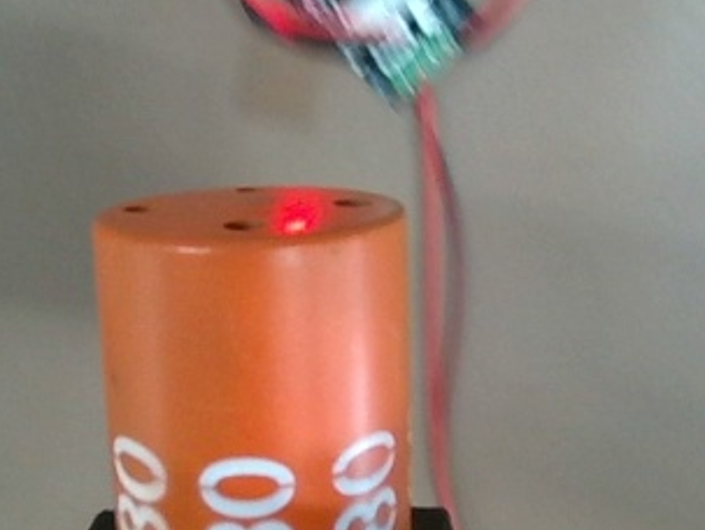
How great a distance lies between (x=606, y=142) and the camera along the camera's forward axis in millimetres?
263

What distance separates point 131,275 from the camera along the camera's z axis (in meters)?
0.117

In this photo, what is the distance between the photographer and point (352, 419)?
12.1cm

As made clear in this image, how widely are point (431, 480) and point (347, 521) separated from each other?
0.182 m

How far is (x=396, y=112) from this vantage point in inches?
10.28

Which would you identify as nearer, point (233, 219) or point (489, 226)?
point (233, 219)

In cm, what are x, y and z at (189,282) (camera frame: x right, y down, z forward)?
(-2.0, 0.2, 11.3)

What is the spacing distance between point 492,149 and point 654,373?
89mm

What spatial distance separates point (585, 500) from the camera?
0.993 feet

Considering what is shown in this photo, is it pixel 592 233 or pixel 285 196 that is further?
pixel 592 233

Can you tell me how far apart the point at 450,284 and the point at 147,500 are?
167mm

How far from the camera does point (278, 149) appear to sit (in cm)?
26.5

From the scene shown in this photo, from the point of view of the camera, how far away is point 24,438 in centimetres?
29.8

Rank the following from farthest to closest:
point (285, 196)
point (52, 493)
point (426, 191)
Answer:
point (52, 493)
point (426, 191)
point (285, 196)

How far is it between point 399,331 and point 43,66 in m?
0.172

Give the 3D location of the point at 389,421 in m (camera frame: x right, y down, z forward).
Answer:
(0.005, 0.022, 0.128)

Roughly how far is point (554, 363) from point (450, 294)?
0.041m

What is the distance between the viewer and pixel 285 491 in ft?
0.390

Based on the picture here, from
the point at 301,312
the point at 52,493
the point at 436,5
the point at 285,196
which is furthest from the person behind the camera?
the point at 52,493

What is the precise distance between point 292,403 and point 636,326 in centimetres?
19.1

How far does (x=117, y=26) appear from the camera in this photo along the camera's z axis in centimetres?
25.4

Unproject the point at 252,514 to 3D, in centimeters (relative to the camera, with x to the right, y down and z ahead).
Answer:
(-1.3, 3.2, 11.9)

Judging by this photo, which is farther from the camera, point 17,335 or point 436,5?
point 17,335
